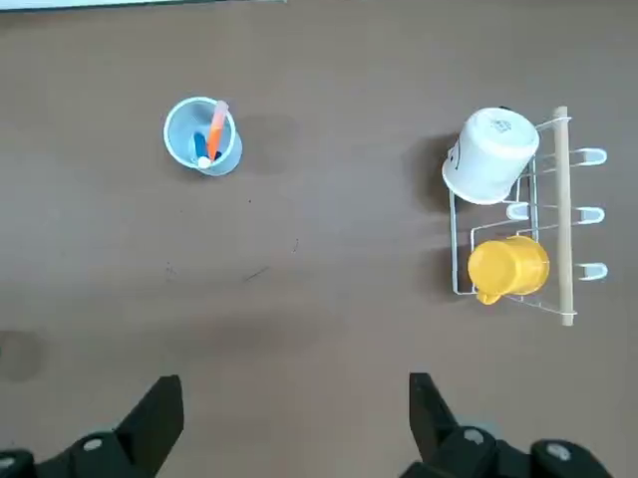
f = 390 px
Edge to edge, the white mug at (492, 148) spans 0.086 meters.
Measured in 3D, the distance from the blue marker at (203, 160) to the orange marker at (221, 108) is 0.069 meters.
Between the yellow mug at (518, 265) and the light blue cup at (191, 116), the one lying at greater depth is the light blue cup.
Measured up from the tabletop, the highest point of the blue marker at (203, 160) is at 0.118 meters.
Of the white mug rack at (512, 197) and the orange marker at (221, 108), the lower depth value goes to the orange marker.
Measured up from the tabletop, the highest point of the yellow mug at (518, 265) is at 0.165 meters.
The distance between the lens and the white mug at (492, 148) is 0.439 meters.
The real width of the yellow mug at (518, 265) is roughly 0.064 meters.
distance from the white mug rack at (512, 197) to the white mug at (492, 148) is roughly 0.196 meters
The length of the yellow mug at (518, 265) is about 0.101 meters.
